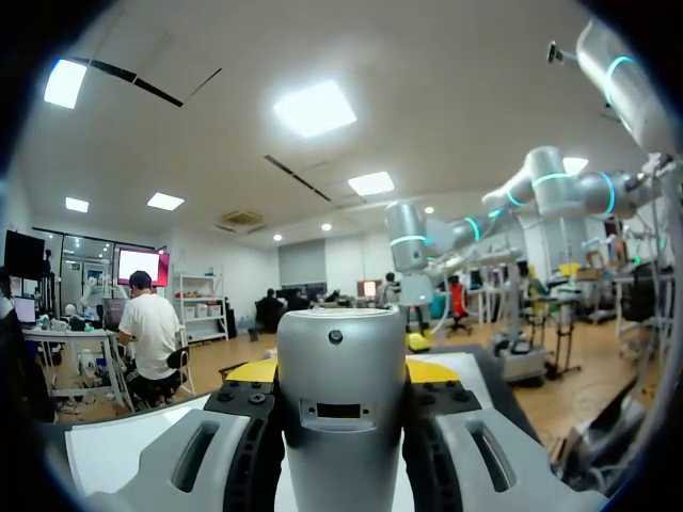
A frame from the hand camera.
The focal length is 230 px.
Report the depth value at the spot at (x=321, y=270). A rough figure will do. Approximately 555 cm
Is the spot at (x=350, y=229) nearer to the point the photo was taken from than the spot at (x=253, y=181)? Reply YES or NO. NO
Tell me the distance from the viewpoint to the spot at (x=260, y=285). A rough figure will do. Approximately 566 cm
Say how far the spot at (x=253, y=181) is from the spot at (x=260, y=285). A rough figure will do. Approximately 337 cm
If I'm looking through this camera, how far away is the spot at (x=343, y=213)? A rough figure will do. Approximately 451 cm
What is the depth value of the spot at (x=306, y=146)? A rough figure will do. Approximately 233 cm
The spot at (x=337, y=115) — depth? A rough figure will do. Approximately 180 cm
